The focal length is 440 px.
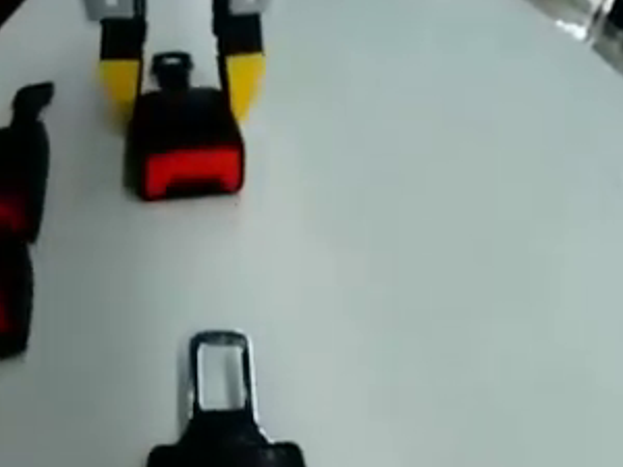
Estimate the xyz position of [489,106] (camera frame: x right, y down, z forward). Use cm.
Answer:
(16.9, -12.4, 38.0)

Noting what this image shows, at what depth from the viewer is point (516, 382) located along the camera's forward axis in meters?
0.18

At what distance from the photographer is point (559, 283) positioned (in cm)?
24.1

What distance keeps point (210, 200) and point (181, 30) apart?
0.23 metres

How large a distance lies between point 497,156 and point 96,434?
1.042ft

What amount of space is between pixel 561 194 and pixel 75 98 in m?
0.36

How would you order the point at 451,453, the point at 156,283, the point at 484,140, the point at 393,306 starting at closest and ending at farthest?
the point at 451,453, the point at 156,283, the point at 393,306, the point at 484,140

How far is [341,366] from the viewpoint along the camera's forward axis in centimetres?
16.8

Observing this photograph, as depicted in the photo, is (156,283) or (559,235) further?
(559,235)

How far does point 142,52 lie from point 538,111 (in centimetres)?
40.1

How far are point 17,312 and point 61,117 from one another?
16.3cm

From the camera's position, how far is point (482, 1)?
0.81 metres

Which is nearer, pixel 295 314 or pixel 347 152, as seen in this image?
pixel 295 314

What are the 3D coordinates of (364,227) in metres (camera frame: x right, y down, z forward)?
(0.027, -0.004, 0.224)

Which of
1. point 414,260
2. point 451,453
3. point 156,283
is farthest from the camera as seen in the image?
point 414,260

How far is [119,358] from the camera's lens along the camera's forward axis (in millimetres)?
148

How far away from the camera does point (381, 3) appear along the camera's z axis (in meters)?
0.55

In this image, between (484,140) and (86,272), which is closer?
(86,272)

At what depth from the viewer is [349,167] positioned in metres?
0.26

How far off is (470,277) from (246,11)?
17.5 cm

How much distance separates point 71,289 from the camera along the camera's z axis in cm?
16.3

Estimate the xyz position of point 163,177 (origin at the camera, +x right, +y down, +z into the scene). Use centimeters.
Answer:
(-6.6, -2.7, 19.2)

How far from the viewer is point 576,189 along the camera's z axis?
0.33m
